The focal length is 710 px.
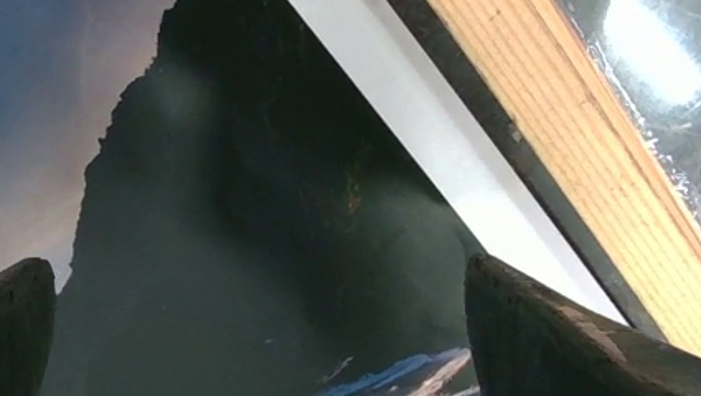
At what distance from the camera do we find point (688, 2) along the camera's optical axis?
0.16 metres

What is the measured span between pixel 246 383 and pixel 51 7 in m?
0.11

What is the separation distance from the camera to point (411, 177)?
17.2 centimetres

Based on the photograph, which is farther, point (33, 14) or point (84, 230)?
point (84, 230)

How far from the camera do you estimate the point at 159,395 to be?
20.1cm

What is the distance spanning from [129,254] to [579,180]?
11.2 centimetres

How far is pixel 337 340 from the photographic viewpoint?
0.19 meters

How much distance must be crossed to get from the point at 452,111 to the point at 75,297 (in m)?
0.11

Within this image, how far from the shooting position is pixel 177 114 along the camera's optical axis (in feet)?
0.54

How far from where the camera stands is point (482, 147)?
16.9 centimetres

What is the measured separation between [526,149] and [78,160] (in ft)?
0.35

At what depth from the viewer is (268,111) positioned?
163 mm

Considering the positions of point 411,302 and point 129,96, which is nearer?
point 129,96

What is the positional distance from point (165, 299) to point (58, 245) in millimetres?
31

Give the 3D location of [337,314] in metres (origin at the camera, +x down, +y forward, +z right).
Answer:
(0.030, 0.189, -0.004)

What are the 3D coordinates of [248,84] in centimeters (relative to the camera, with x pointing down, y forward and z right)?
(-2.6, 16.0, -2.3)

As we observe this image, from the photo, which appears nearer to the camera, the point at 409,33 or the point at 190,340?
the point at 409,33

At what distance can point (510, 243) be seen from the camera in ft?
0.59

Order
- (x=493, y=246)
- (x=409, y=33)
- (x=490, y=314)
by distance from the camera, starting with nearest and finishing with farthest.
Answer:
(x=490, y=314) → (x=409, y=33) → (x=493, y=246)

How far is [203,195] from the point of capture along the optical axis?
172 millimetres

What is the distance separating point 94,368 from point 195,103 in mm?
87

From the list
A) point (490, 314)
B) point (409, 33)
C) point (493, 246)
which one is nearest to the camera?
point (490, 314)

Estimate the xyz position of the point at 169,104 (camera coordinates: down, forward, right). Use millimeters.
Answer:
(-22, 162, -42)
